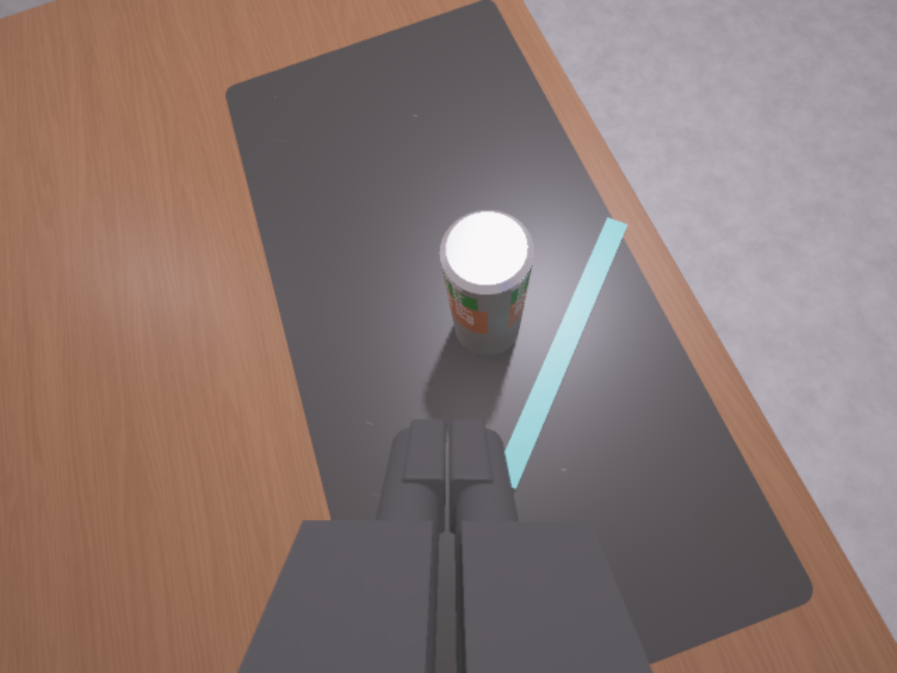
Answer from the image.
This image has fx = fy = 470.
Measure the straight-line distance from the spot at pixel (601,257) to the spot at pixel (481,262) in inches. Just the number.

7

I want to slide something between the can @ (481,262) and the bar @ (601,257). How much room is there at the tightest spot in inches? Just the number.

1

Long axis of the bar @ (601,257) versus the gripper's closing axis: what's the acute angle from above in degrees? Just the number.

65

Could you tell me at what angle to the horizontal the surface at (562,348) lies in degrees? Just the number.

0

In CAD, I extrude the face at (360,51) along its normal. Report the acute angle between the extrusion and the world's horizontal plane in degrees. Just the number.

90

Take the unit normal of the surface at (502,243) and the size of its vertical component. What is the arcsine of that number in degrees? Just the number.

90

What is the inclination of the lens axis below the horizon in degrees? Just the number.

72

